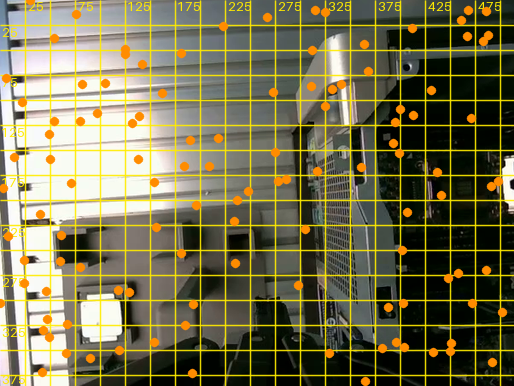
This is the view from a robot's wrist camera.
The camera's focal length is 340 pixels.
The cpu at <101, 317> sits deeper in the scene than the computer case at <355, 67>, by 13.2 cm.
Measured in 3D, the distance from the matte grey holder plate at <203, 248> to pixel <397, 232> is 20.9 cm.
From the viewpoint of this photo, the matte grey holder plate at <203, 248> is 36.7 cm away.
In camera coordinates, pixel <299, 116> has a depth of 31.7 cm.
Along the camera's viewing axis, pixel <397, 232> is 36.0 cm out.
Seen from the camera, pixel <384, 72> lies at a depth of 21.1 cm.
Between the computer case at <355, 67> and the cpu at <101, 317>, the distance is 33.0 cm.
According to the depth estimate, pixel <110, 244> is 36.1 cm from the camera.
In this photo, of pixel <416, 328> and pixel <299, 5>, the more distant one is pixel <299, 5>.
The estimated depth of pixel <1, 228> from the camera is 36.2 cm.
